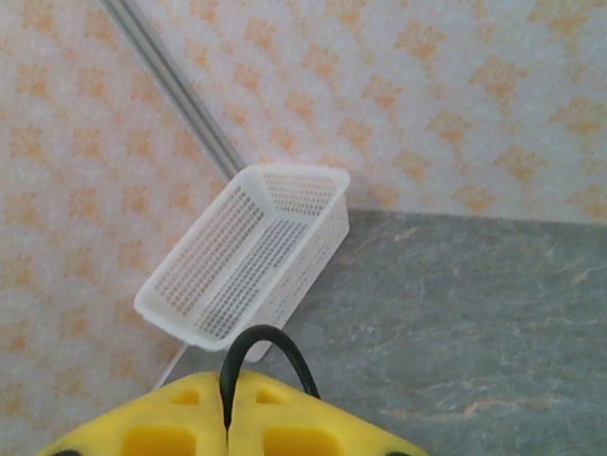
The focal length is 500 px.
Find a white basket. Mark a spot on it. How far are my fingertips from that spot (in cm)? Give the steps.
Where the fingertips would meet: pixel (234, 397), depth ≈ 9.3 cm
White basket: pixel (240, 271), depth ≈ 89.4 cm
Forward = object depth - fingertip depth = 89.4 - 9.3 = 80.1 cm
Right of the fingertips ≈ 1.4 cm
Down from the fingertips ≈ 7.4 cm
Straight-line distance = √(forward² + right² + down²) = √(80.1² + 1.4² + 7.4²) = 80.5 cm
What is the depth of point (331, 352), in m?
0.67
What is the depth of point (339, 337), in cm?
68.2
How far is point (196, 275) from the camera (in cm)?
88.4
